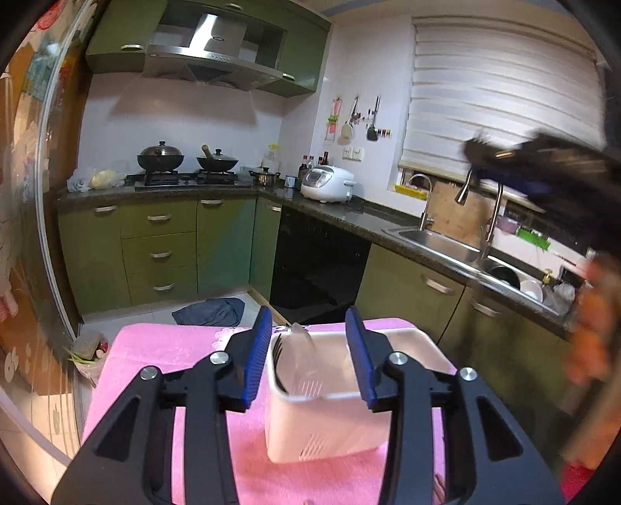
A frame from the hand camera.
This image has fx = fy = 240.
The distance between the lens and the rice cooker at (326,182) is 127 centimeters.
From the look of it, point (398,302) is 84 centimeters from the camera.
The blue cloth at (211,310) has a depth from the camera of 148 centimeters.
Out of the white utensil holder at (330,439) and the pink tablecloth at (155,349), the one further from the camera is the pink tablecloth.
Of point (470,127) and point (147,174), the one sitting further away is point (147,174).
From the look of it, point (258,122) is 182 centimeters from the camera.
A straight line from point (470,127) to the rice cooker at (326,182) would be 94 centimeters long.
